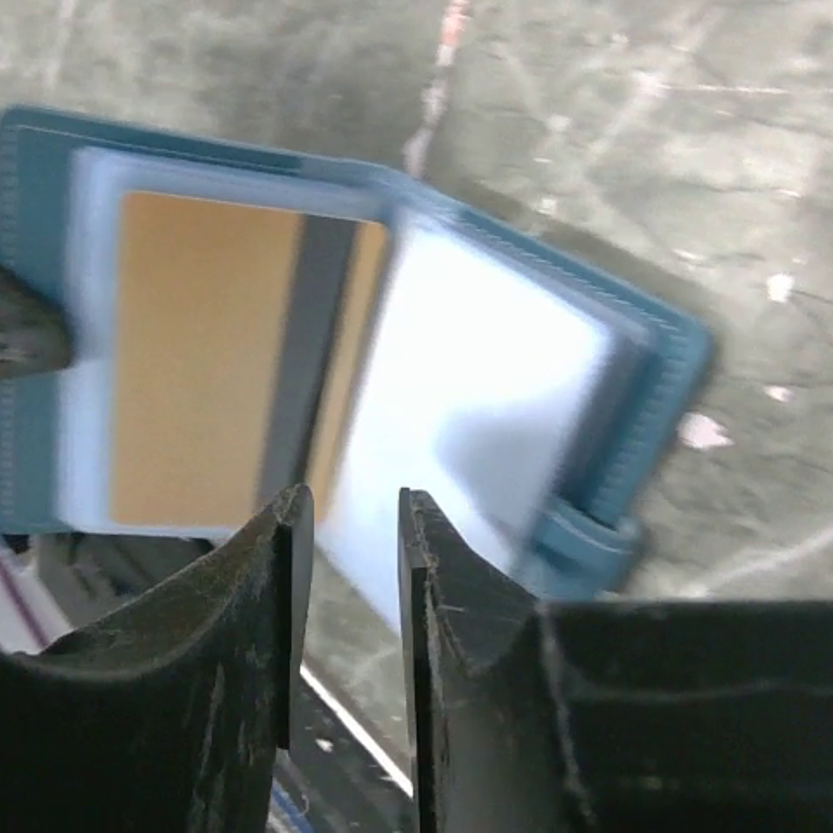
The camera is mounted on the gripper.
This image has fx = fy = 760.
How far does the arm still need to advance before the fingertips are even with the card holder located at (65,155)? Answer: approximately 0.044m
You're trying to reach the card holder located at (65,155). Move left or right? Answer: left
